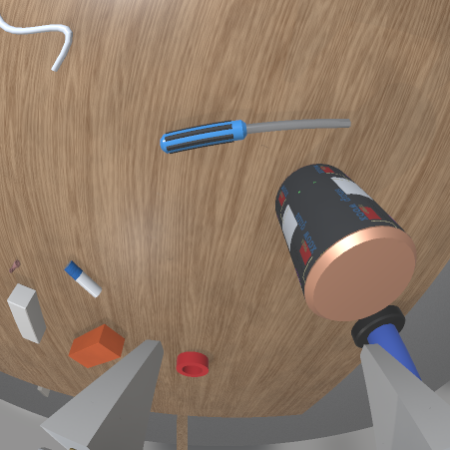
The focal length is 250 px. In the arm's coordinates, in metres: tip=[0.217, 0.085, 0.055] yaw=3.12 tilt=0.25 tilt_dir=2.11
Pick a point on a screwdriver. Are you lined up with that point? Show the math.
Screwdriver: at (235, 132)
Spot straight below the gripper: (242, 202)
Gap right in the image ≈ -0.003 m
Gap up in the image ≈ 0.064 m
Image right, in the arm's axes = (cos(yaw), sin(yaw)) = (cos(3.12), sin(3.12)) = (-1.000, 0.022)
Image up, in the arm's axes = (-sin(yaw), cos(yaw)) = (-0.022, -1.000)
Move = gap right * image right + gap up * image up = -0.003 * (-1.000, 0.022) + 0.064 * (-0.022, -1.000) = (0.002, -0.064) m
Target = tip + move = (0.217, 0.085) + (0.002, -0.064) = (0.219, 0.021) m
Distance to move = sqrt(0.002^2 + (-0.064)^2) = 0.064 m
Lined up (within 0.02 m)? 0.064 >= 0.02, so no
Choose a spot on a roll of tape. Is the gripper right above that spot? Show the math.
Roll of tape: at (195, 360)
Spot straight below the gripper: (242, 202)
Gap right in the image ≈ -0.082 m
Gap up in the image ≈ -0.232 m
Image right, in the arm's axes = (cos(yaw), sin(yaw)) = (cos(3.12), sin(3.12)) = (-1.000, 0.022)
Image up, in the arm's axes = (-sin(yaw), cos(yaw)) = (-0.022, -1.000)
Move = gap right * image right + gap up * image up = -0.082 * (-1.000, 0.022) + (-0.232) * (-0.022, -1.000) = (0.087, 0.230) m
Target = tip + move = (0.217, 0.085) + (0.087, 0.230) = (0.304, 0.315) m
Distance to move = sqrt(0.087^2 + 0.230^2) = 0.246 m
Lined up (within 0.02 m)? 0.246 >= 0.02, so no
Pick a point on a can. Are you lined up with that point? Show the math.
Can: at (342, 244)
Spot straight below the gripper: (242, 202)
Gap right in the image ≈ 0.043 m
Gap up in the image ≈ 0.027 m (measured parallel to the ground, though from here the point appears below the landing spot)
Image right, in the arm's axes = (cos(yaw), sin(yaw)) = (cos(3.12), sin(3.12)) = (-1.000, 0.022)
Image up, in the arm's axes = (-sin(yaw), cos(yaw)) = (-0.022, -1.000)
Move = gap right * image right + gap up * image up = 0.043 * (-1.000, 0.022) + 0.027 * (-0.022, -1.000) = (-0.044, -0.026) m
Target = tip + move = (0.217, 0.085) + (-0.044, -0.026) = (0.173, 0.059) m
Distance to move = sqrt((-0.044)^2 + (-0.026)^2) = 0.051 m
Lined up (within 0.02 m)? 0.051 >= 0.02, so no
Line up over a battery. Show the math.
Battery: at (83, 278)
Spot straight below the gripper: (242, 202)
Gap right in the image ≈ -0.182 m
Gap up in the image ≈ -0.064 m
Image right, in the arm's axes = (cos(yaw), sin(yaw)) = (cos(3.12), sin(3.12)) = (-1.000, 0.022)
Image up, in the arm's axes = (-sin(yaw), cos(yaw)) = (-0.022, -1.000)
Move = gap right * image right + gap up * image up = -0.182 * (-1.000, 0.022) + (-0.064) * (-0.022, -1.000) = (0.183, 0.060) m
Target = tip + move = (0.217, 0.085) + (0.183, 0.060) = (0.400, 0.145) m
Distance to move = sqrt(0.183^2 + 0.060^2) = 0.193 m
Lined up before the move (within 0.02 m)? 0.193 >= 0.02, so no
